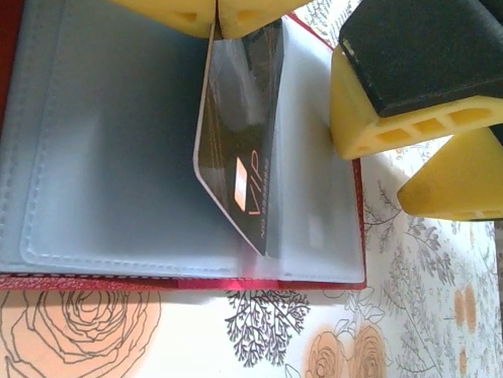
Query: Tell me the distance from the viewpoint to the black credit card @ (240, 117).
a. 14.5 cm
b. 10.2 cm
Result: b
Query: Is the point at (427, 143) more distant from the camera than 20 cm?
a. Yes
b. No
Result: a
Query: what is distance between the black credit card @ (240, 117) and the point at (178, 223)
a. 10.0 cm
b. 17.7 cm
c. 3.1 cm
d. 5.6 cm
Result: c
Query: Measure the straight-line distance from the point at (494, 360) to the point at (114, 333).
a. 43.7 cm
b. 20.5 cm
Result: a
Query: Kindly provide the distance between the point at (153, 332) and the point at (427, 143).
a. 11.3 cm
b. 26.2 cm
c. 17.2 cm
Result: b
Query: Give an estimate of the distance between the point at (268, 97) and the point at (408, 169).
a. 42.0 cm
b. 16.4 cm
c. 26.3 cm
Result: b
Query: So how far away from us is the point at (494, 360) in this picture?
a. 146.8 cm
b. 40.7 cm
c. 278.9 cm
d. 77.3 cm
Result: b
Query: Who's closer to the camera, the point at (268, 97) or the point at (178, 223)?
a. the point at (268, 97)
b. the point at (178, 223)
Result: b
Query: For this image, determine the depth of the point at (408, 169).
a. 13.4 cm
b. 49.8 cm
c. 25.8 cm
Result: c
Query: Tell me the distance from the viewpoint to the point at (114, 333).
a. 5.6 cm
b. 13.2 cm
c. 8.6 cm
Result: c
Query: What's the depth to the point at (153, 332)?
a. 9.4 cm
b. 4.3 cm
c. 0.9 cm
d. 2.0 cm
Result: a
